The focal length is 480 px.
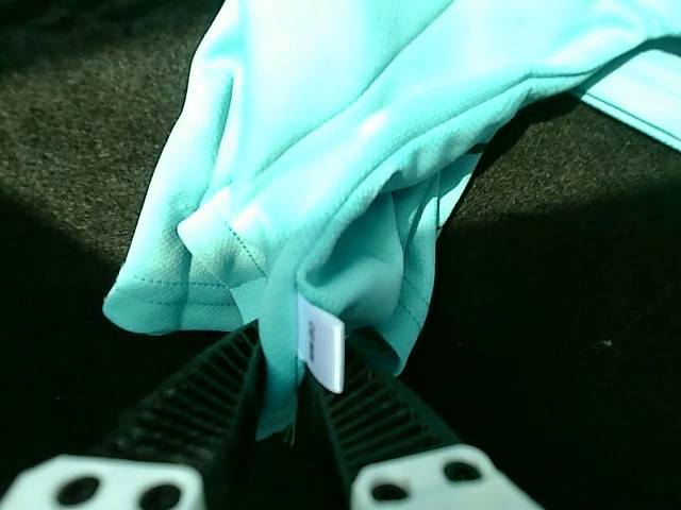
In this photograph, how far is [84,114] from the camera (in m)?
0.155

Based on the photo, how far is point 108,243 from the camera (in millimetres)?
171

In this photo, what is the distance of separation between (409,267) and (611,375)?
99 millimetres

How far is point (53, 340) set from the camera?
18.6 centimetres

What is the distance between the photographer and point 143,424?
0.087 meters

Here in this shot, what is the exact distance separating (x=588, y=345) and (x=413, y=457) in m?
0.136

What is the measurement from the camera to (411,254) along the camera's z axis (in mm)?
159

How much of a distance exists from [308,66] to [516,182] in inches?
3.31

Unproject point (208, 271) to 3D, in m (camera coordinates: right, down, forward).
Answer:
(-0.037, 0.007, 0.147)

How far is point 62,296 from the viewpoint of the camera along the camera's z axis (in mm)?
179

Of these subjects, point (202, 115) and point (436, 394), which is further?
point (436, 394)

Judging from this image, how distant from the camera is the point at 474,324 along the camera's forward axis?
183mm

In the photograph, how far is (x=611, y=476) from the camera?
0.206 metres

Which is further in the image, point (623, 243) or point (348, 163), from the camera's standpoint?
point (623, 243)

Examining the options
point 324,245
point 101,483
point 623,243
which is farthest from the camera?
point 623,243

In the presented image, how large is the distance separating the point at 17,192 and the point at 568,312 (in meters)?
0.200

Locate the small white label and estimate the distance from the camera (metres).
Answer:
(319,342), 0.106 metres

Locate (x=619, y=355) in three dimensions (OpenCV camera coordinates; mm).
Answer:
(112, 41, 187)
